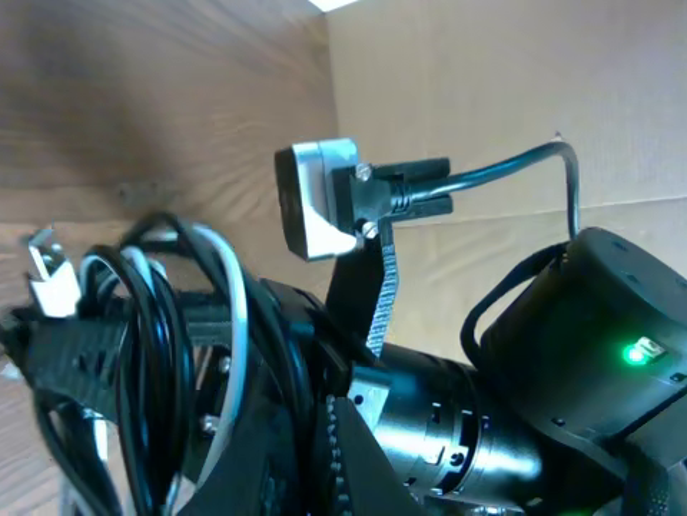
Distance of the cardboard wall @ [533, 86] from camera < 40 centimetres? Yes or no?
no
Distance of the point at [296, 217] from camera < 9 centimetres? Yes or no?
no
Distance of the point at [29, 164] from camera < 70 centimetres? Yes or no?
yes
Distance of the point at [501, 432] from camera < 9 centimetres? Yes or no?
no
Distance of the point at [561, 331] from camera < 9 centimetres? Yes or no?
no
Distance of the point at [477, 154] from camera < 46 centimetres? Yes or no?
no
